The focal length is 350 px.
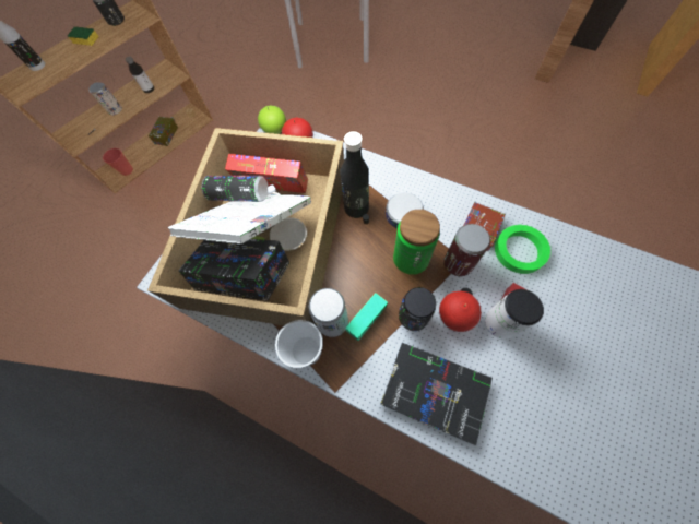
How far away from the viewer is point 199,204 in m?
0.77

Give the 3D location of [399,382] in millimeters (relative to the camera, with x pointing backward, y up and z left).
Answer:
(-663, -227, -94)

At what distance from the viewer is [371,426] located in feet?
4.14

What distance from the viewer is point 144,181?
1.75 metres

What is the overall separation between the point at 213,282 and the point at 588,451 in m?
0.74

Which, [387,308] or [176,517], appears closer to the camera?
[176,517]

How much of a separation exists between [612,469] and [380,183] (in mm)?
721

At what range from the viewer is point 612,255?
2.524ft

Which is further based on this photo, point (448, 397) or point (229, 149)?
point (229, 149)

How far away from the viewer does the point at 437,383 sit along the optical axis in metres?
0.66

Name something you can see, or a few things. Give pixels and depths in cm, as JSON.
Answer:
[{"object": "jar", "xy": [416, 240], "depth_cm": 63.6}, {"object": "can", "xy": [514, 313], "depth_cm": 60.6}]

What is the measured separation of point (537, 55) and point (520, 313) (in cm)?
200.2

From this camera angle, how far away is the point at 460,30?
2.09 metres

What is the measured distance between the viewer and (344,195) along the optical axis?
2.538ft

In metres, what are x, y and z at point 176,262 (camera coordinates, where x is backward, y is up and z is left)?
(-0.714, -0.001, 0.351)

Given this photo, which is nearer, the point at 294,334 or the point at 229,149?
the point at 294,334

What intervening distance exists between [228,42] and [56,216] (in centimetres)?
138.5

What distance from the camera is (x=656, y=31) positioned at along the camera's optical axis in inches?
78.96
